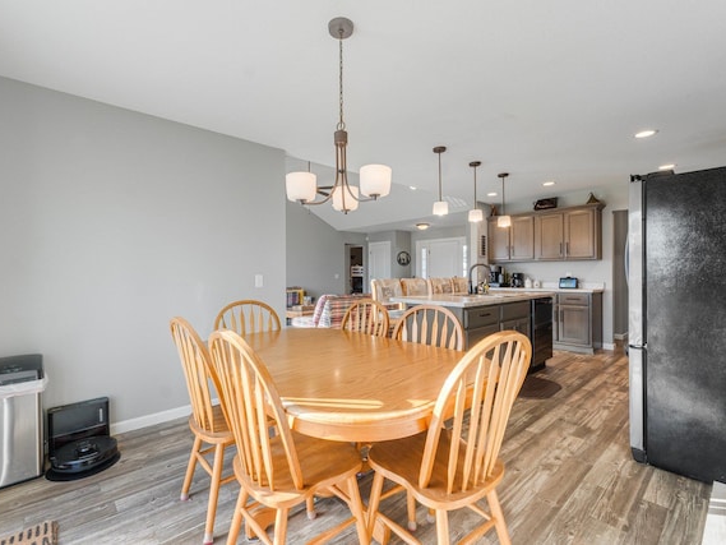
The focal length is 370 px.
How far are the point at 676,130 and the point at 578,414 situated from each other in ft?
8.57

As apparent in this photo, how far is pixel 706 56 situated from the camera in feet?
7.16

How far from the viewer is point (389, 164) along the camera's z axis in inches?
168

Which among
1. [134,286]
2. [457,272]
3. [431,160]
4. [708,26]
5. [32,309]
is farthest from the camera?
[457,272]

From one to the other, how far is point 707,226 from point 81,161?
3.84 meters

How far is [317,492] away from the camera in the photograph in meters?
1.25

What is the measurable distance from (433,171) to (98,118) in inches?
136

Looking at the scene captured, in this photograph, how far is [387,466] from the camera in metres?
1.33

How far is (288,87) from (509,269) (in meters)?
5.37

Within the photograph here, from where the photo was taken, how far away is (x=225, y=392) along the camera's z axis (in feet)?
4.26

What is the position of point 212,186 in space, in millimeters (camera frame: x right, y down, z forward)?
(-1292, -731, 3083)

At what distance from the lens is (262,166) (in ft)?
11.2

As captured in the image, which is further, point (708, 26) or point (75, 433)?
point (75, 433)

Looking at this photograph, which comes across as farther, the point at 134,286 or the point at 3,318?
the point at 134,286

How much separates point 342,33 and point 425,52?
19.8 inches

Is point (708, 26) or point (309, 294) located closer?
point (708, 26)

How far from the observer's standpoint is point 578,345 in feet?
17.5

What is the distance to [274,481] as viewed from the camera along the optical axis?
1.22 m

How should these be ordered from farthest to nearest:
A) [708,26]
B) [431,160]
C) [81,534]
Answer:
[431,160]
[708,26]
[81,534]

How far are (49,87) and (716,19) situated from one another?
3.83 m

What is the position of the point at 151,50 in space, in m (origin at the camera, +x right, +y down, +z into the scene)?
(-1.17, -1.23, 1.98)

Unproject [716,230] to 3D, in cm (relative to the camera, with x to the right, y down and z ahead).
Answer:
(184, -22, 197)

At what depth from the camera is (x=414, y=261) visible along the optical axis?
410 inches
